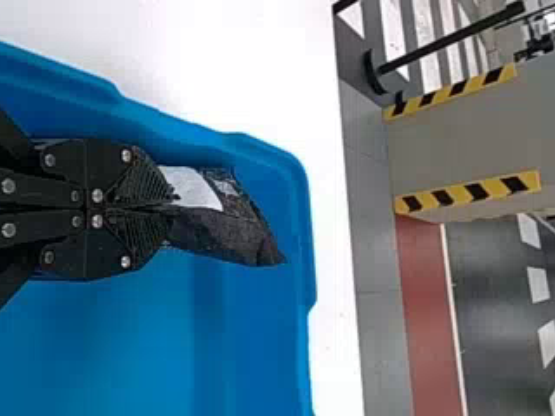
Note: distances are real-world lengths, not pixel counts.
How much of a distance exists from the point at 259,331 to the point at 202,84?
22.3 cm

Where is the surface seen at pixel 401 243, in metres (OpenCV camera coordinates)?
(0.810, 0.233, 2.431)

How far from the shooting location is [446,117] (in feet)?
7.258

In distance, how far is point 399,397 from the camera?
202.4 cm

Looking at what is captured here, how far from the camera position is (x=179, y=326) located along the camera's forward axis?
0.294 m

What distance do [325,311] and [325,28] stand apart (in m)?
0.390

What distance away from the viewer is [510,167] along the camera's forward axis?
1.934 metres

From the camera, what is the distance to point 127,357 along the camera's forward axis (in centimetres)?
26.0

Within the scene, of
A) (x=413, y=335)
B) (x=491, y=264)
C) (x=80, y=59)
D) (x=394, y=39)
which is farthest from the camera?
(x=491, y=264)

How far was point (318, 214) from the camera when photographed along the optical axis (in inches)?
17.53

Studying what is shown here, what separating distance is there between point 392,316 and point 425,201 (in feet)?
2.325

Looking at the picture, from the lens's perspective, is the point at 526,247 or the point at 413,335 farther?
the point at 526,247

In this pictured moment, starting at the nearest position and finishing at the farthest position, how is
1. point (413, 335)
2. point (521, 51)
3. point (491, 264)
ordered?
point (413, 335), point (491, 264), point (521, 51)

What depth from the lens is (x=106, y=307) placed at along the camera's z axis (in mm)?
256

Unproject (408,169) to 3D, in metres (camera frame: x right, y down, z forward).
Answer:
(0.819, -0.244, 2.325)

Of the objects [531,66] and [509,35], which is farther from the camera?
[509,35]

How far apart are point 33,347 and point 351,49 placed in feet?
8.063

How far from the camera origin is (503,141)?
197.6 cm

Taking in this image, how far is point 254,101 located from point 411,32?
3.483m

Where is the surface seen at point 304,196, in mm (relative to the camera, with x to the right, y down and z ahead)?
(22, -9, 307)

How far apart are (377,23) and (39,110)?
301.1cm

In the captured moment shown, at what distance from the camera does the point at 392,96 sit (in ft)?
8.922

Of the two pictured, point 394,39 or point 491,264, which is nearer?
point 394,39
